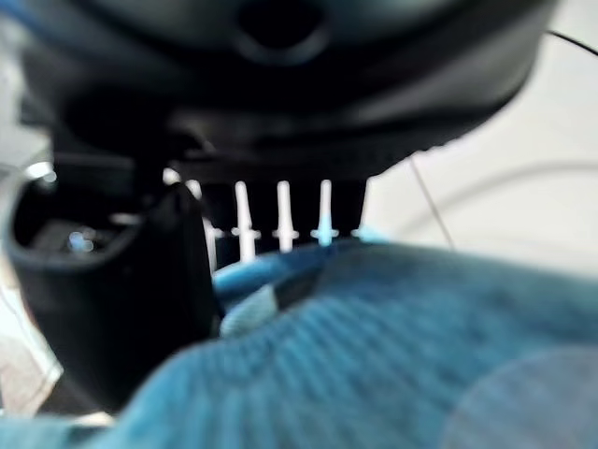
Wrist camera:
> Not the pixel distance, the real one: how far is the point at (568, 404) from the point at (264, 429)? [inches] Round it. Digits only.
3
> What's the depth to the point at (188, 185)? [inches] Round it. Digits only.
3
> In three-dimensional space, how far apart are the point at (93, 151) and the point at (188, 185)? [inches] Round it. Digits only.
1
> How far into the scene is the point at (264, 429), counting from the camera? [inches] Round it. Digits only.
2
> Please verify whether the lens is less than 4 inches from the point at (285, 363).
Yes.
